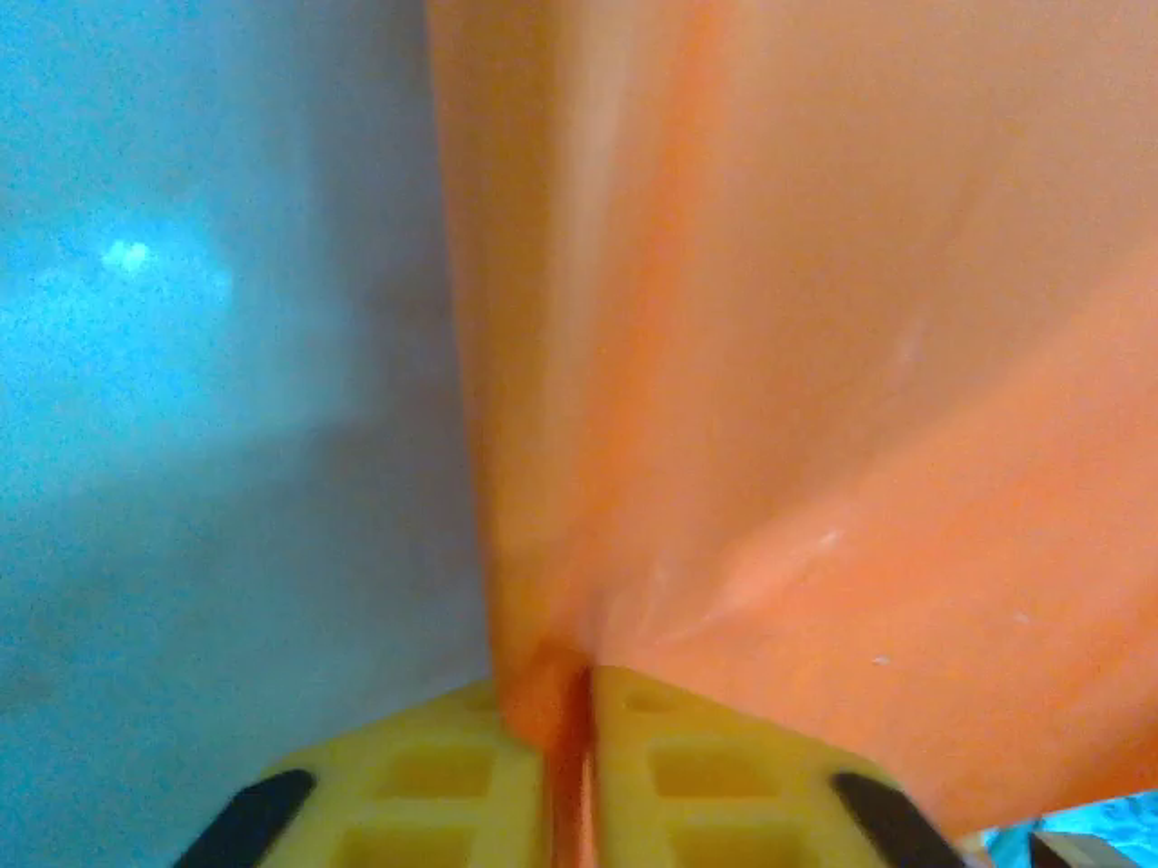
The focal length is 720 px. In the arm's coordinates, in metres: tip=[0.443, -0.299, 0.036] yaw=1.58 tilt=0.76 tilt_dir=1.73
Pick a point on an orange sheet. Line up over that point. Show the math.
Orange sheet: at (816, 360)
Spot straight below the gripper: (501, 647)
Gap right in the image ≈ 0.053 m
Gap up in the image ≈ 0.038 m
Image right, in the arm's axes = (cos(yaw), sin(yaw)) = (cos(1.58), sin(1.58)) = (-0.009, 1.000)
Image up, in the arm's axes = (-sin(yaw), cos(yaw)) = (-1.000, -0.009)
Move = gap right * image right + gap up * image up = 0.053 * (-0.009, 1.000) + 0.038 * (-1.000, -0.009) = (-0.038, 0.053) m
Goal = tip + move = (0.443, -0.299) + (-0.038, 0.053) = (0.405, -0.246) m
Distance to move = sqrt((-0.038)^2 + 0.053^2) = 0.065 m
Lined up to begin with (within 0.02 m)? 0.065 >= 0.02, so no
